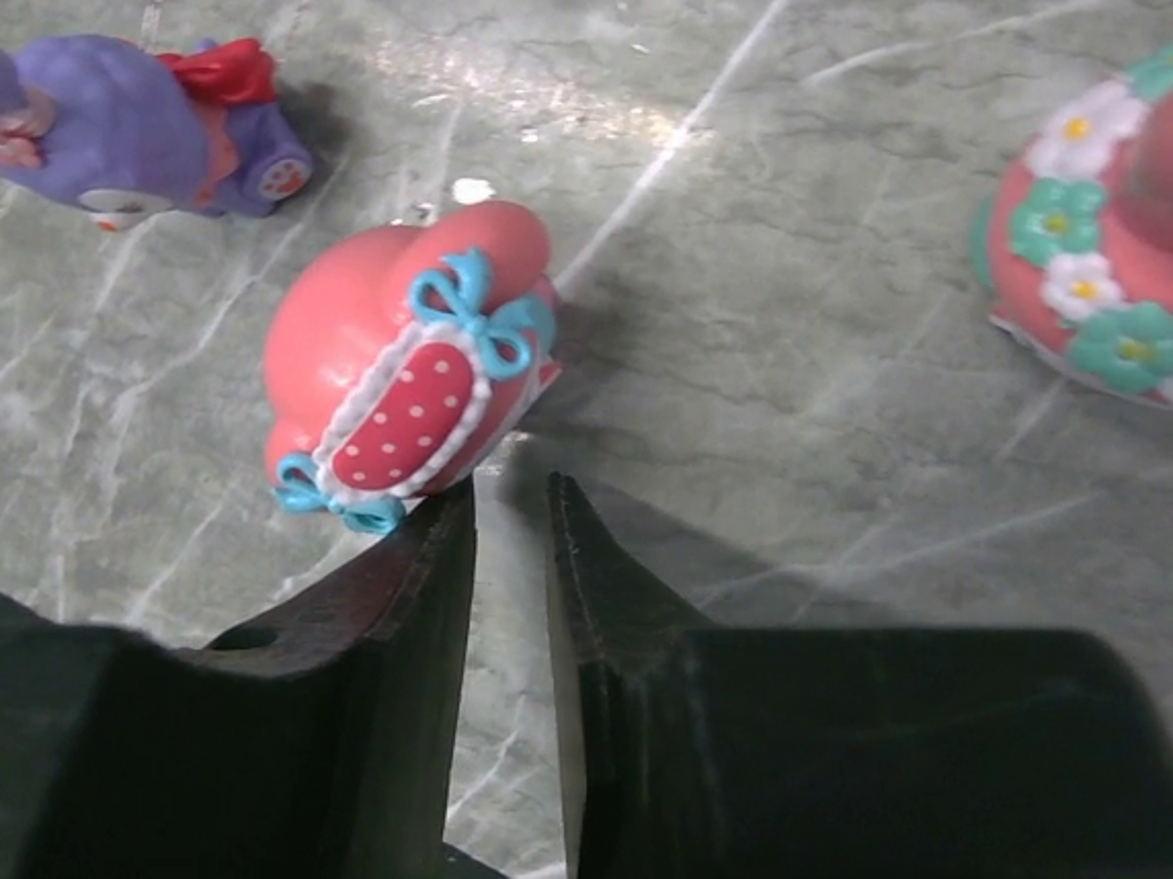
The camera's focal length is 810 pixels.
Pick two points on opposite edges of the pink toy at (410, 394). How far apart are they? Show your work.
True span ~ 4.0 cm
Opposite edges: (401, 227), (417, 497)
Span in the image = sqrt((417 - 401)**2 + (497 - 227)**2) = 270 px
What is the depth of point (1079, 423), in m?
0.13
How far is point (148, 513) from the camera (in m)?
0.19
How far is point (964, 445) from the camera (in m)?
0.14
